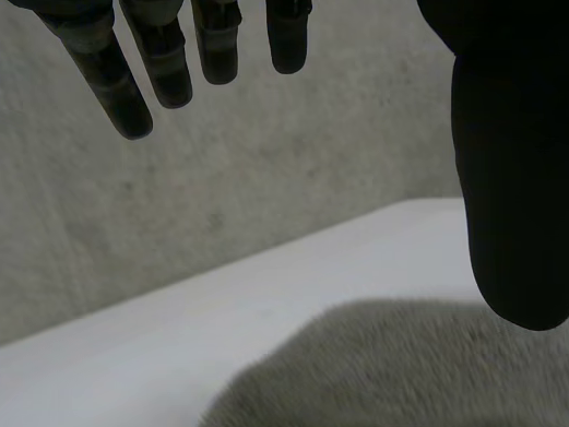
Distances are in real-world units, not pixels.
Question: How far do you reckon point (111,158) is from point (153,324)?
Answer: 24.4cm

Question: In this picture, how far from the camera is point (30,362)?
Answer: 44.5cm

Question: Point (253,323) to point (399,11), how far?
Answer: 76.7cm

Question: How much distance separates the camera from point (153,324)?
Answer: 47.2cm

Question: Checking: how far is point (250,291) from my camera right now?
Answer: 51.7cm

